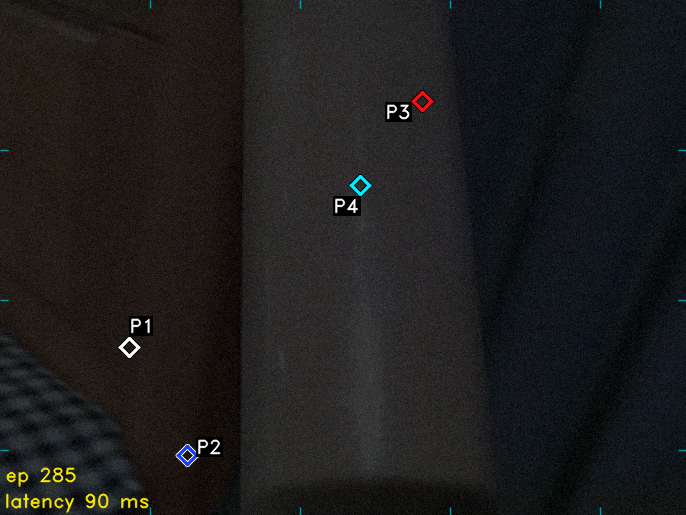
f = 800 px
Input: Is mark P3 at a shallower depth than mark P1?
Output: yep
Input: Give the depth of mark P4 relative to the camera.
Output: ~8.0 centimetres
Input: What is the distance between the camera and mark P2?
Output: ~45.9 centimetres
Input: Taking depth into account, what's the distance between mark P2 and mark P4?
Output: ~41.0 centimetres
